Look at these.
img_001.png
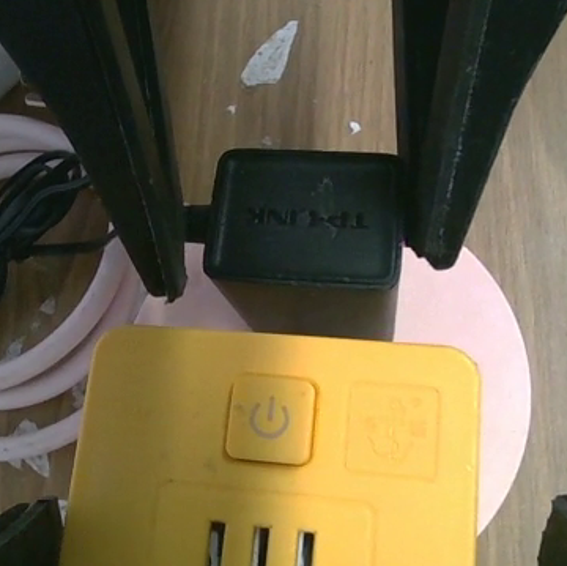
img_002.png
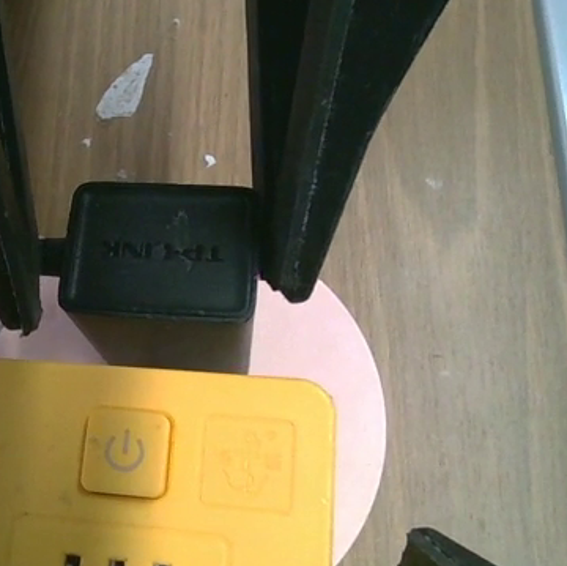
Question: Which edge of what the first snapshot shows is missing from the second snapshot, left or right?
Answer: left

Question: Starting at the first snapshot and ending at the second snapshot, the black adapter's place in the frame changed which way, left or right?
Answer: left

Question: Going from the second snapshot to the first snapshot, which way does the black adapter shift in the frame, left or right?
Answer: right

